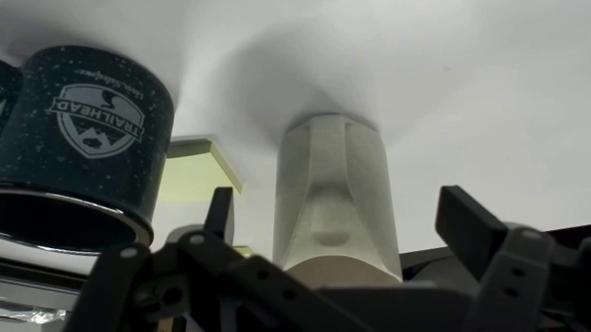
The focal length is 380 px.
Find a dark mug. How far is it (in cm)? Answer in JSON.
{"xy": [54, 181], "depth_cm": 17.0}
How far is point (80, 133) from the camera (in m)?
0.185
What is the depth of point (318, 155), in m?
0.229
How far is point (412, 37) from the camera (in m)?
0.199
